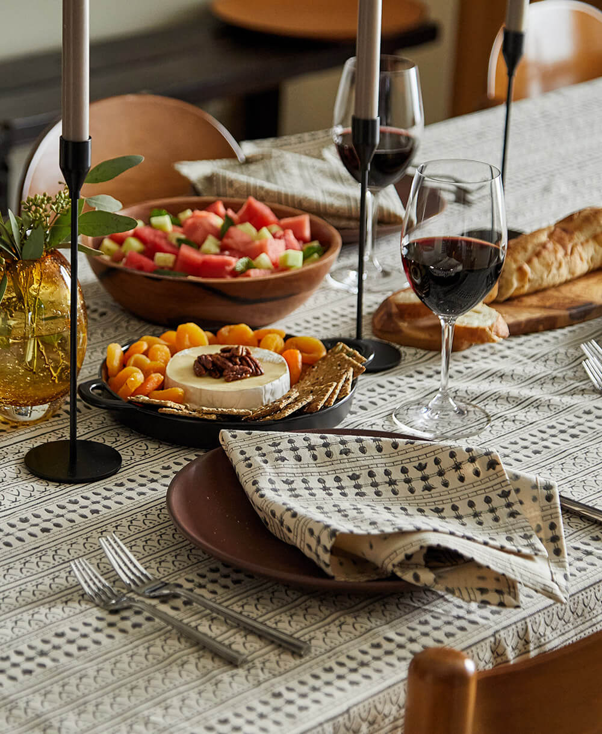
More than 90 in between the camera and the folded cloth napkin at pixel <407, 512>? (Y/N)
N
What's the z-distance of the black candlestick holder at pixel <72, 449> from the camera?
117.1 cm
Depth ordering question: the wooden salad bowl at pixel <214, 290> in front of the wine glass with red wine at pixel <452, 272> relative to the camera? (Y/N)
N
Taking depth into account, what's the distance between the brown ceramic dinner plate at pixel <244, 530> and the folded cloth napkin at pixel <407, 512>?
11.7 cm
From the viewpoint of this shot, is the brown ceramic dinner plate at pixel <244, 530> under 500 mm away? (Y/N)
N
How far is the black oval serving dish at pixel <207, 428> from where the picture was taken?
118.2 cm
